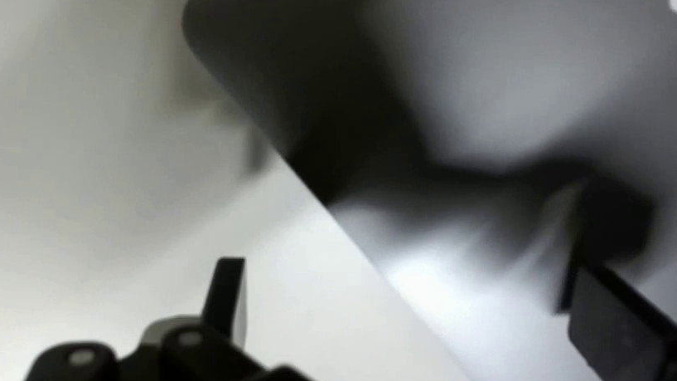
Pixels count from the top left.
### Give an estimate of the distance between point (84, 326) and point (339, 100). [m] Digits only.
0.135

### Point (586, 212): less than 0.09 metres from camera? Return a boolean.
false

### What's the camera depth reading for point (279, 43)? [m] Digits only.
0.169

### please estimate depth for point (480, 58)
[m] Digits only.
0.168

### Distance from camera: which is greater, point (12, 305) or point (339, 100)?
point (12, 305)

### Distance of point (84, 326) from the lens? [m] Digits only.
0.226

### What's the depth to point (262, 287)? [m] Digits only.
0.211

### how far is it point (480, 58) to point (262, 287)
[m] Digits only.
0.104

